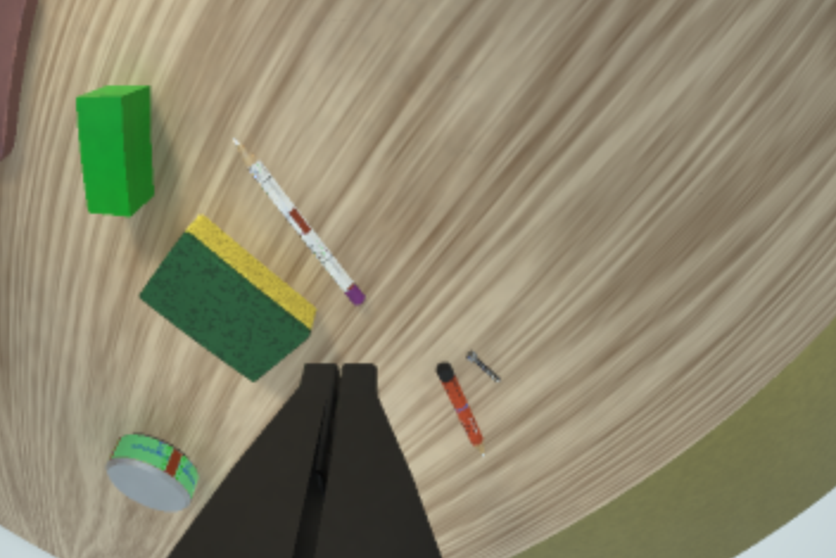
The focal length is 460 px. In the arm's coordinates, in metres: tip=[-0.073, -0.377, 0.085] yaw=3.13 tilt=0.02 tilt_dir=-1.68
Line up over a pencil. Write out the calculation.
Pencil: pixel (300, 226)
Where the gripper would land: (375, 170)
Offset right in the picture: about -0.039 m
Offset up in the picture: about -0.026 m
Picture right, in the arm's axes = (cos(yaw), sin(yaw)) = (cos(3.13), sin(3.13)) = (-1.000, 0.012)
Picture up, in the arm's axes = (-sin(yaw), cos(yaw)) = (-0.012, -1.000)
Move = offset right * picture right + offset up * picture up = -0.039 * (-1.000, 0.012) + (-0.026) * (-0.012, -1.000) = (0.039, 0.026) m
Target = tip + move = (-0.073, -0.377) + (0.039, 0.026) = (-0.034, -0.351) m
Length of the move = sqrt(0.039^2 + 0.026^2) = 0.047 m
Lined up already (within 0.02 m)? 0.047 >= 0.02, so no
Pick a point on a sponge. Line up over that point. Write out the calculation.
Sponge: pixel (229, 300)
Where the gripper would land: (375, 170)
Offset right in the picture: about -0.078 m
Offset up in the picture: about -0.059 m
Picture right, in the arm's axes = (cos(yaw), sin(yaw)) = (cos(3.13), sin(3.13)) = (-1.000, 0.012)
Picture up, in the arm's axes = (-sin(yaw), cos(yaw)) = (-0.012, -1.000)
Move = offset right * picture right + offset up * picture up = -0.078 * (-1.000, 0.012) + (-0.059) * (-0.012, -1.000) = (0.079, 0.058) m
Target = tip + move = (-0.073, -0.377) + (0.079, 0.058) = (0.006, -0.319) m
Length of the move = sqrt(0.079^2 + 0.058^2) = 0.098 m
Lined up already (within 0.02 m)? 0.098 >= 0.02, so no
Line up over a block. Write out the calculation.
Block: pixel (115, 148)
Where the gripper would land: (375, 170)
Offset right in the picture: about -0.123 m
Offset up in the picture: about 0.030 m
Picture right, in the arm's axes = (cos(yaw), sin(yaw)) = (cos(3.13), sin(3.13)) = (-1.000, 0.012)
Picture up, in the arm's axes = (-sin(yaw), cos(yaw)) = (-0.012, -1.000)
Move = offset right * picture right + offset up * picture up = -0.123 * (-1.000, 0.012) + 0.030 * (-0.012, -1.000) = (0.123, -0.031) m
Target = tip + move = (-0.073, -0.377) + (0.123, -0.031) = (0.050, -0.408) m
Length of the move = sqrt(0.123^2 + (-0.031)^2) = 0.127 m
Lined up already (within 0.02 m)? 0.127 >= 0.02, so no
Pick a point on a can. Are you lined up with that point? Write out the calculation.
Can: pixel (153, 473)
Where the gripper would land: (375, 170)
Offset right in the picture: about -0.194 m
Offset up in the picture: about -0.229 m
Picture right, in the arm's axes = (cos(yaw), sin(yaw)) = (cos(3.13), sin(3.13)) = (-1.000, 0.012)
Picture up, in the arm's axes = (-sin(yaw), cos(yaw)) = (-0.012, -1.000)
Move = offset right * picture right + offset up * picture up = -0.194 * (-1.000, 0.012) + (-0.229) * (-0.012, -1.000) = (0.197, 0.227) m
Target = tip + move = (-0.073, -0.377) + (0.197, 0.227) = (0.124, -0.150) m
Length of the move = sqrt(0.197^2 + 0.227^2) = 0.301 m
Lined up (within 0.02 m)? 0.301 >= 0.02, so no
